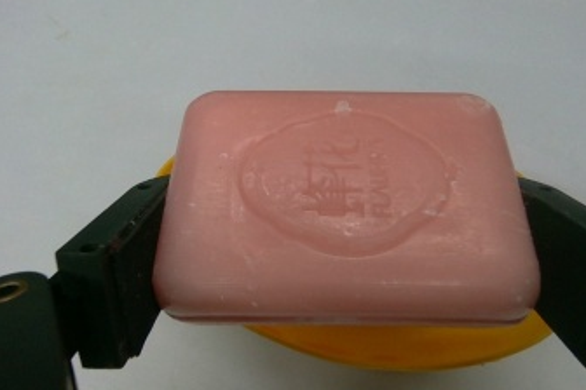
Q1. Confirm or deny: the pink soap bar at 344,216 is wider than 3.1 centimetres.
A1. Yep.

